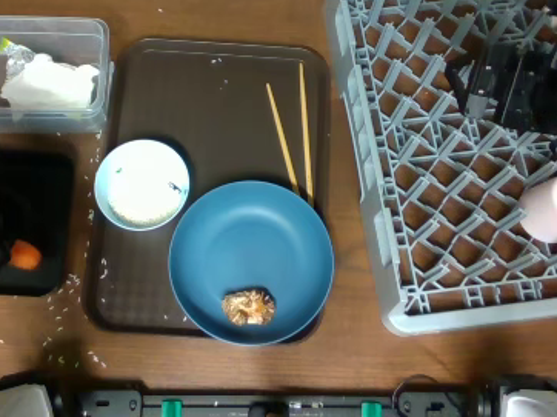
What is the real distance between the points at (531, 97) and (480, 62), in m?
0.05
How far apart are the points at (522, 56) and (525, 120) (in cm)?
5.7
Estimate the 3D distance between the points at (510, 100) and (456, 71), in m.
0.09
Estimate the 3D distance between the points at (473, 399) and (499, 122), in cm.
30.7
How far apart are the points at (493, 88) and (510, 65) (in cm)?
2.5
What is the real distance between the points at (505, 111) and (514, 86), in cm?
2.2
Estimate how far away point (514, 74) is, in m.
0.58
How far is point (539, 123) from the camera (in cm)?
59.4
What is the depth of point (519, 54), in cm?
58.5
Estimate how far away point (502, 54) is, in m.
0.60
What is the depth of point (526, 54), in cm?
58.1
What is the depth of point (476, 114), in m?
0.62
